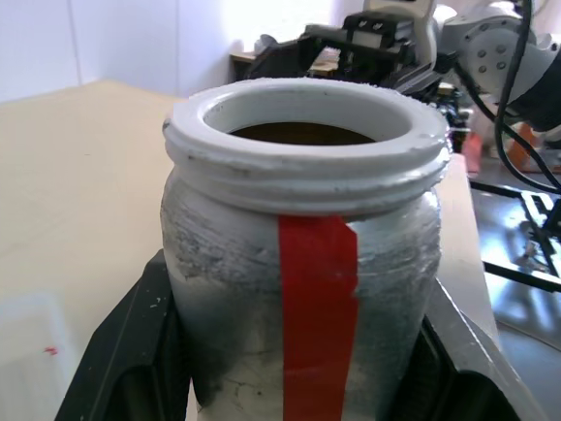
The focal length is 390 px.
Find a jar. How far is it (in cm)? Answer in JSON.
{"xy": [236, 190], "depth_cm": 5.3}
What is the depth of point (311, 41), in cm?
24.2
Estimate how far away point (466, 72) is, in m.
0.25
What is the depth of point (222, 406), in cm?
7.1
